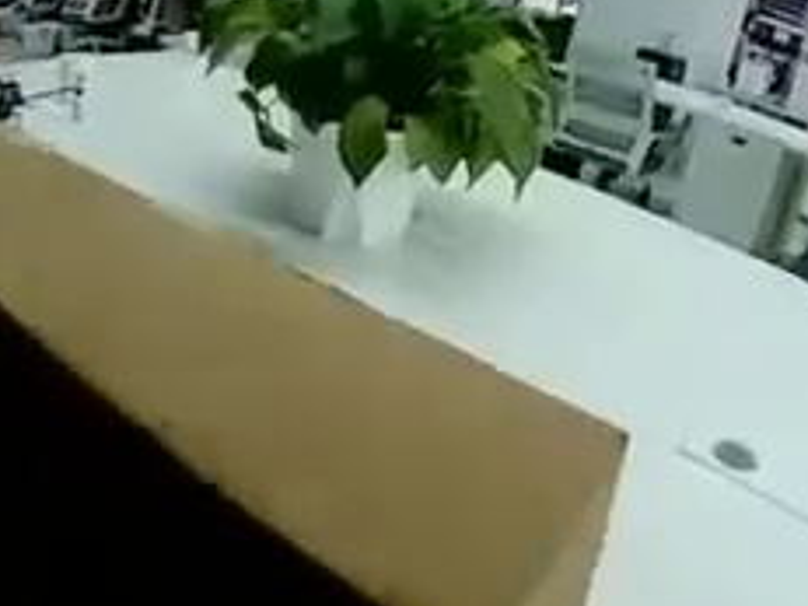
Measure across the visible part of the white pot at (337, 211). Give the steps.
Actual span ≈ 13.6 cm
Edge pixels: (292, 176), (416, 194)
Apparent span = √((416 − 292)² + (194 − 176)²) = 125 px
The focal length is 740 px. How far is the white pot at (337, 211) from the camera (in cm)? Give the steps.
Distance from the camera = focal length × actual span ÷ apparent span = 740 × 13.6 ÷ 125 = 80.5 cm
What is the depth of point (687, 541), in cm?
45.6
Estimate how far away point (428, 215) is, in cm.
89.4
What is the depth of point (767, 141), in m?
2.98
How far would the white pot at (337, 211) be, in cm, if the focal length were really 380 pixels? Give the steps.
Distance from the camera = focal length × actual span ÷ apparent span = 380 × 13.6 ÷ 125 = 41.3 cm
